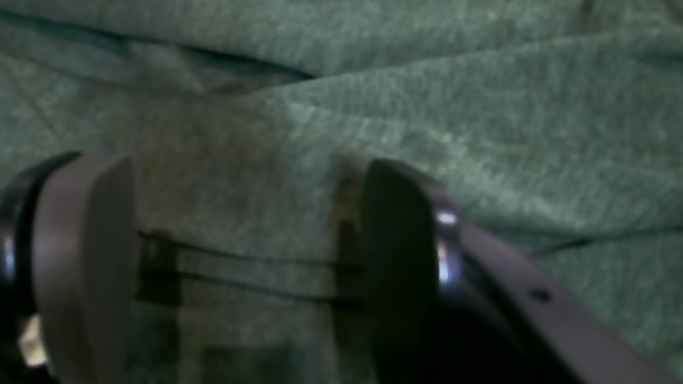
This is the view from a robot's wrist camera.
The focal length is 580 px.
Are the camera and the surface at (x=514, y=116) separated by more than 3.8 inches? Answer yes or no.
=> yes
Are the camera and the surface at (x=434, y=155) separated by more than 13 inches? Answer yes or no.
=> no
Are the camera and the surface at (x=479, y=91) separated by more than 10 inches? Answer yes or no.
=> no
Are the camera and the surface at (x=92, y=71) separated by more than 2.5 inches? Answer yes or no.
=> yes
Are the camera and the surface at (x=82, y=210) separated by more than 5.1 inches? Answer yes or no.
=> no
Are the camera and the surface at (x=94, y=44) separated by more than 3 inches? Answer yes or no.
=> yes
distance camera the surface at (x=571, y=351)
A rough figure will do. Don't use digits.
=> three inches
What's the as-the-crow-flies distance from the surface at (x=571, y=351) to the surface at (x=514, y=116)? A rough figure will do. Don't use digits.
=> three inches
